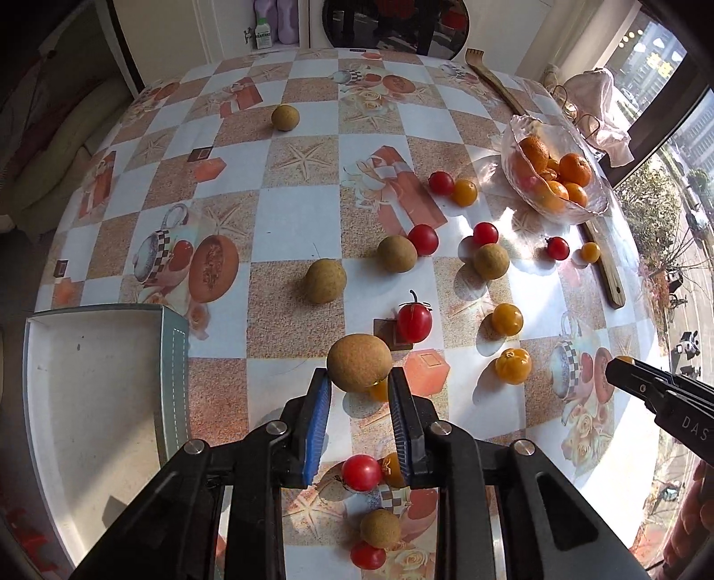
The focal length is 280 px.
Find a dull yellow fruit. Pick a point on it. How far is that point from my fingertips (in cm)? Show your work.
Where the fingertips would meet: at (359, 376), depth ≈ 13.1 cm
Dull yellow fruit: at (325, 279), depth ≈ 15.6 cm
Ahead = object depth - fingertip depth = 15.6 - 13.1 = 2.5 cm
Right of the fingertips ≈ -1.9 cm
Down from the fingertips ≈ -4.9 cm
Total distance = √(ahead² + right² + down²) = √(2.5² + (-1.9)² + (-4.9)²) = 5.8 cm
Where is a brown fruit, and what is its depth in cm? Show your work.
Location: (358, 361)
Opposite edges: (333, 381), (382, 341)
Span in the image = √((382 - 333)² + (381 - 341)²) = 63 px
Real span ≈ 2.7 cm
Distance = focal length · real span / span in the image = 280 · 2.7 / 63 = 12.0 cm
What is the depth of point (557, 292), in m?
0.193
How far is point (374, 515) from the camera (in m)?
0.127
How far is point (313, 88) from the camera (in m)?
0.246
